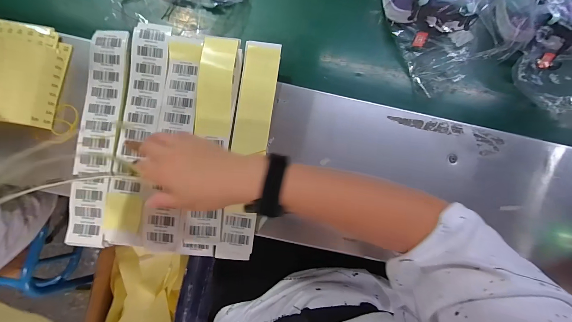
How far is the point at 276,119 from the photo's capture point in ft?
1.378

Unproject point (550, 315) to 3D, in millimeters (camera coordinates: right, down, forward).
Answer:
(189, 111, 188)

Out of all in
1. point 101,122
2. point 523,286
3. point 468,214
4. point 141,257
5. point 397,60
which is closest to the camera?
point 523,286

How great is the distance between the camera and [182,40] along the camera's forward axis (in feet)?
1.291

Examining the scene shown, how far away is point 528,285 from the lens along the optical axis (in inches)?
7.85

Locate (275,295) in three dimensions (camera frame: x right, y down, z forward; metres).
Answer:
(-0.016, 0.208, 0.406)

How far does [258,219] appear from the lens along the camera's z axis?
392mm

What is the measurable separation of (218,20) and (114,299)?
2.472 feet

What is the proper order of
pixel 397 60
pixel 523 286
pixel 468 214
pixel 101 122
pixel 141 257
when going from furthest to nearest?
pixel 141 257 > pixel 397 60 > pixel 101 122 > pixel 468 214 > pixel 523 286

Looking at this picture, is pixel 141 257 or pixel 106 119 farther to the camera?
pixel 141 257

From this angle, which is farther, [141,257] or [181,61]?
[141,257]

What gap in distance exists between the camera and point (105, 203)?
0.377 meters

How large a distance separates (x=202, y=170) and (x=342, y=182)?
6.14 inches

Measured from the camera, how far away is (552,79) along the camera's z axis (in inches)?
16.53

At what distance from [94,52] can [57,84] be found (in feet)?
0.254

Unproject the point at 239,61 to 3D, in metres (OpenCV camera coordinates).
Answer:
(-0.072, -0.152, 0.402)

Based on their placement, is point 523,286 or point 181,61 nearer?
point 523,286

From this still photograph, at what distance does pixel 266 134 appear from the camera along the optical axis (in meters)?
0.404

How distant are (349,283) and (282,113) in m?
0.289

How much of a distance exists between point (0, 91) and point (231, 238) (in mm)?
387

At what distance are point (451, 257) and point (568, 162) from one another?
1.970 feet

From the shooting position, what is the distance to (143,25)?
395 millimetres

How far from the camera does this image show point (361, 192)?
0.277m
